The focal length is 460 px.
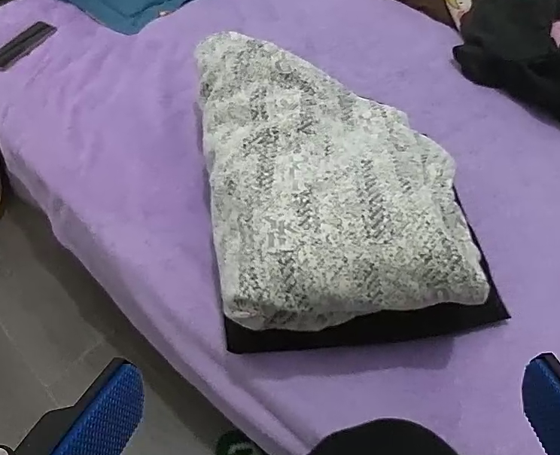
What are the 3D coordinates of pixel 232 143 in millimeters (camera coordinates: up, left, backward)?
(86, 49, -471)

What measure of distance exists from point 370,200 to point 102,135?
47.1 cm

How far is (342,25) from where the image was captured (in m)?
0.959

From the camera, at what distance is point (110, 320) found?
98.5cm

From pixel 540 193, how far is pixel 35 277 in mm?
1108

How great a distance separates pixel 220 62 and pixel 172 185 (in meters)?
0.177

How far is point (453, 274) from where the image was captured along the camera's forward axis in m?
0.351

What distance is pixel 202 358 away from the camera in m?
0.530

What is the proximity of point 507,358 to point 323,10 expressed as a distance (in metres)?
0.866

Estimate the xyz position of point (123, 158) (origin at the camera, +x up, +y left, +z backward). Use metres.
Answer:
(0.100, 0.229, -0.648)

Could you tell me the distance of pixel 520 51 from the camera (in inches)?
32.25

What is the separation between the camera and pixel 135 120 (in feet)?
2.268

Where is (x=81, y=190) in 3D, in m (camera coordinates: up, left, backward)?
(0.053, 0.284, -0.621)

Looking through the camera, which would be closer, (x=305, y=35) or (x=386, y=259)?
(x=386, y=259)

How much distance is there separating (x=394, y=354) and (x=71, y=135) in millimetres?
570

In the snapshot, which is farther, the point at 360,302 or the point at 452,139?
the point at 452,139

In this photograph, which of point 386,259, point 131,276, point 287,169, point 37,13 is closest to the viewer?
point 386,259

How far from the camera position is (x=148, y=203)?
600 millimetres

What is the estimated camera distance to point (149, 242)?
22.38 inches

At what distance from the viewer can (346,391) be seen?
463 mm

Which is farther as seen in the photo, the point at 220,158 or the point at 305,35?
the point at 305,35

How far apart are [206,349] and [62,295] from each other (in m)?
0.661

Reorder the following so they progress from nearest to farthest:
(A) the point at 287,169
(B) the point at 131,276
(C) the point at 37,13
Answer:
1. (A) the point at 287,169
2. (B) the point at 131,276
3. (C) the point at 37,13
